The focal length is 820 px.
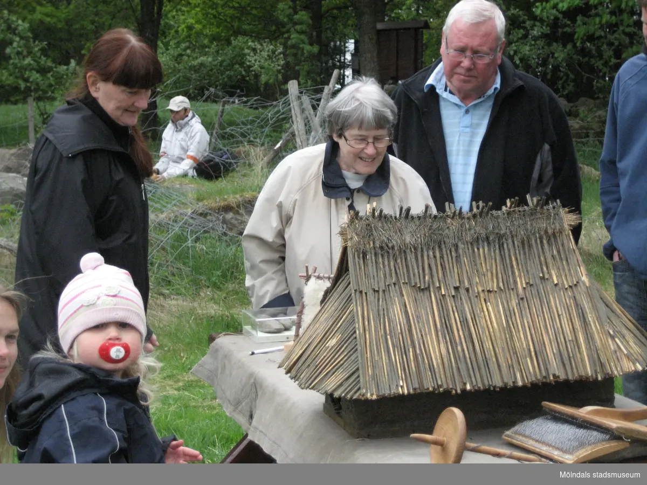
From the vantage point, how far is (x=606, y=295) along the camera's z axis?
6.98 ft

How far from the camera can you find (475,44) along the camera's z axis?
3182 millimetres

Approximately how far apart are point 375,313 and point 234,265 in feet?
15.9

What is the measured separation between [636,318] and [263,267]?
4.68 ft

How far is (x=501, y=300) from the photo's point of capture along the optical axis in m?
2.00

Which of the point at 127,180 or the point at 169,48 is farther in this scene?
the point at 169,48

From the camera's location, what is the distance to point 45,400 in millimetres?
1824

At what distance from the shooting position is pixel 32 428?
72.6 inches

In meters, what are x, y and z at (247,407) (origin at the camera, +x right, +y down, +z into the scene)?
(-0.24, 0.52, 2.60)

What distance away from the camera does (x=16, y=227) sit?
21.6ft

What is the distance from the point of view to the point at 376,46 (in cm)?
1469

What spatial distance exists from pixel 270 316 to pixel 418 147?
40.3 inches

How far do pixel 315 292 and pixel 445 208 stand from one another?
106 centimetres

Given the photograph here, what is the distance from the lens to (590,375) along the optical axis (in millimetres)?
1951

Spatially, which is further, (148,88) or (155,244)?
(155,244)

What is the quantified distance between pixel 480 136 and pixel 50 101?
45.1 feet

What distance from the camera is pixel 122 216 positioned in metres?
2.84

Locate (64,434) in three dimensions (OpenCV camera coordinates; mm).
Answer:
(-561, 417, 1778)

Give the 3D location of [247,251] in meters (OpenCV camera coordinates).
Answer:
(-0.29, 0.03, 3.07)

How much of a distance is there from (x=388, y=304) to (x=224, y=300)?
4.44 metres

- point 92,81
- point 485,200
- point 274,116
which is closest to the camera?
point 92,81

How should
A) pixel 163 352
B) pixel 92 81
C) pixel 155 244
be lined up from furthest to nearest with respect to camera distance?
pixel 155 244 > pixel 163 352 > pixel 92 81
